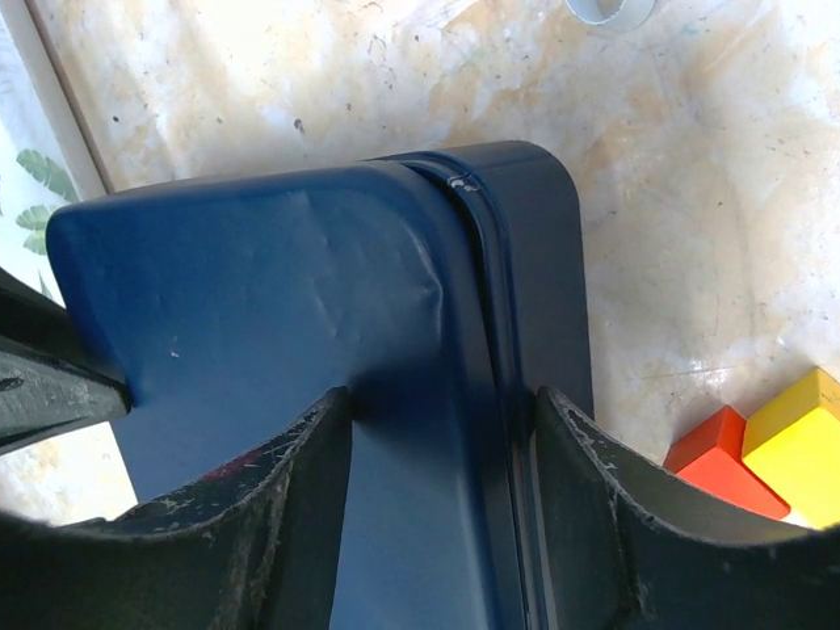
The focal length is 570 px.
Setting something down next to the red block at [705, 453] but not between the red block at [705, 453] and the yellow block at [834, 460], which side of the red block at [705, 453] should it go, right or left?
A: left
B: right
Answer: A: left
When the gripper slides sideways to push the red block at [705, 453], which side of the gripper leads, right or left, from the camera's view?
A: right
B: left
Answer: A: right
